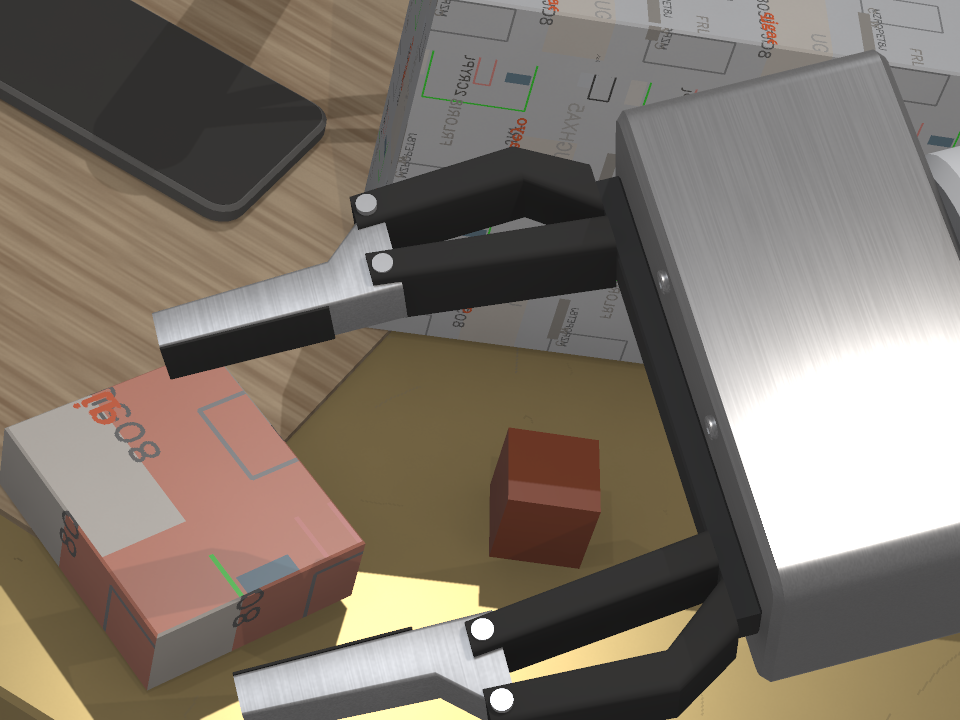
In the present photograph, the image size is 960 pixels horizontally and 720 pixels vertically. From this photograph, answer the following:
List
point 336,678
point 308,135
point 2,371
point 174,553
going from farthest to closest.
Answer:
point 308,135 > point 2,371 > point 174,553 > point 336,678

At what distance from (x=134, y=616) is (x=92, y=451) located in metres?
0.061

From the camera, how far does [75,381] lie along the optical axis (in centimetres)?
85.1

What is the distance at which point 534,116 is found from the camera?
819 mm

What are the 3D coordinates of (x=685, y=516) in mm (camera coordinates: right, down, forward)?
(70, 53, 869)

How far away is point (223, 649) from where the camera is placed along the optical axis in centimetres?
78.6

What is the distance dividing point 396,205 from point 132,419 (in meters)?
0.281

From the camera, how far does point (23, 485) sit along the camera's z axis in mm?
799

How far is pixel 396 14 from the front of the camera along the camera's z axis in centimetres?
100.9

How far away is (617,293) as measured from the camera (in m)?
0.881

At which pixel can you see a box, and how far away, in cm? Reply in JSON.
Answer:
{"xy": [179, 517], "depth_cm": 78.5}

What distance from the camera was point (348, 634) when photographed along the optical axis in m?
0.808

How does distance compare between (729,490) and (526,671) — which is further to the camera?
(526,671)

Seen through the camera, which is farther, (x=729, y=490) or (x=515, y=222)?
(x=515, y=222)

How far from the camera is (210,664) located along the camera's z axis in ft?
2.593

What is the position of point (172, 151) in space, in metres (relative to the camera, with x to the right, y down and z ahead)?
(-0.111, -0.075, 0.921)

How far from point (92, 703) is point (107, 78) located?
26.7cm

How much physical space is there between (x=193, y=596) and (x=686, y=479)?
0.280 m
